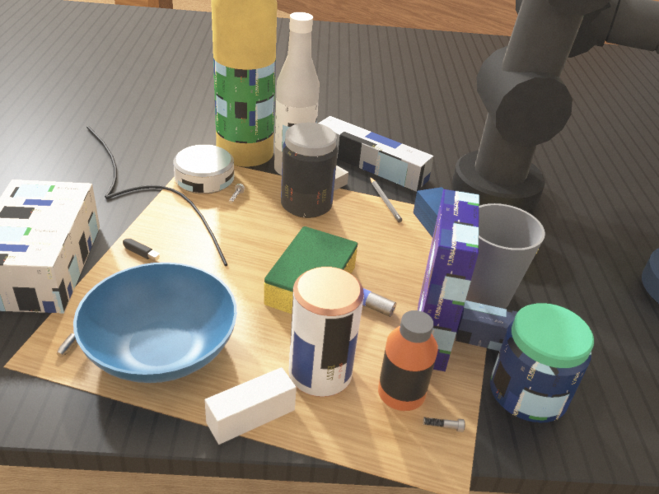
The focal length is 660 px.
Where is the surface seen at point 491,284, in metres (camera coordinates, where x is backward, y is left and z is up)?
(-0.744, -0.184, -0.043)

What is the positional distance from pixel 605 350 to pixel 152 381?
49.6cm

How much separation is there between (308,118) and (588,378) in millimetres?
495

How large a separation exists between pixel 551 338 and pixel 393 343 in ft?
0.486

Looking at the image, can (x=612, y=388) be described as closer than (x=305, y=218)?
Yes

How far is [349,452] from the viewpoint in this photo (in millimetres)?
613

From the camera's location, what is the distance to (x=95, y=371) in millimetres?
664

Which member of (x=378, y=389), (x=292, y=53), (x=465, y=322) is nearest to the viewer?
(x=378, y=389)

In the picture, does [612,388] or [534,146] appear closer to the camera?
[612,388]

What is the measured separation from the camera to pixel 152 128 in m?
1.062

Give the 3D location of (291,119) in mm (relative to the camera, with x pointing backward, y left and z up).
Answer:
(-918, 54, 178)

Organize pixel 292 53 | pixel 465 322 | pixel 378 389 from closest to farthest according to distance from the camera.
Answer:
1. pixel 378 389
2. pixel 465 322
3. pixel 292 53

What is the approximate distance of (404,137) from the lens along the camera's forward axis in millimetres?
1100

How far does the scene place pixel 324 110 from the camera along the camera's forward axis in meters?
1.156

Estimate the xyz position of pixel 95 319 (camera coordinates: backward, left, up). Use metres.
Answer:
(-0.687, 0.245, -0.076)

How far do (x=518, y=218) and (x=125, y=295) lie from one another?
0.456 m

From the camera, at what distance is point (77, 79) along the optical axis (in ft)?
3.866

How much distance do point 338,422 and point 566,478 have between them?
218 millimetres

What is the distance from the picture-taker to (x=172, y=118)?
109.1 cm

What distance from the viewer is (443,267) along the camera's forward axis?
61.5cm

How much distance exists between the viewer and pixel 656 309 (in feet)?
2.649

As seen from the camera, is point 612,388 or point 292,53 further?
point 292,53

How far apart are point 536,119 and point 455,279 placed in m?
0.345
